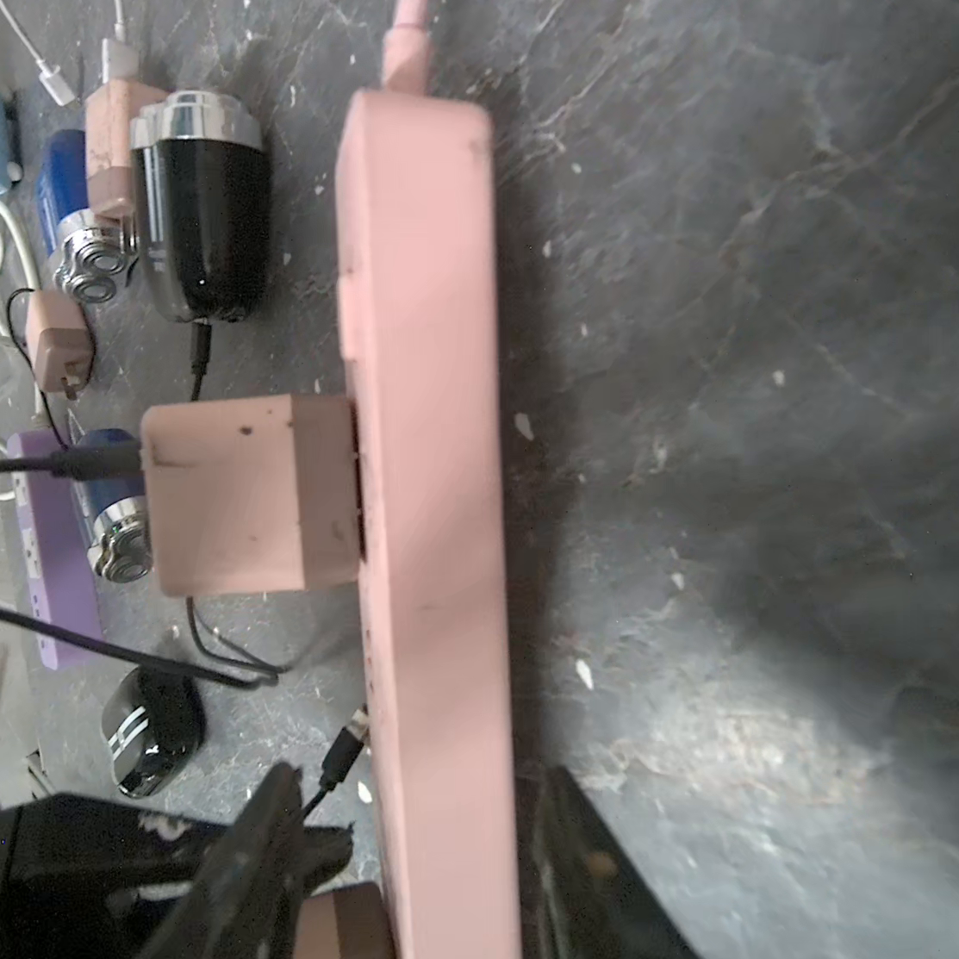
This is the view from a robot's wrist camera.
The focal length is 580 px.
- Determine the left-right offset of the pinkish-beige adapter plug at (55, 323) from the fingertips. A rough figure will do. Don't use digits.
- left: twenty-two centimetres
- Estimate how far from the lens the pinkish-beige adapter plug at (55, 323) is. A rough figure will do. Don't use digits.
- thirty-five centimetres
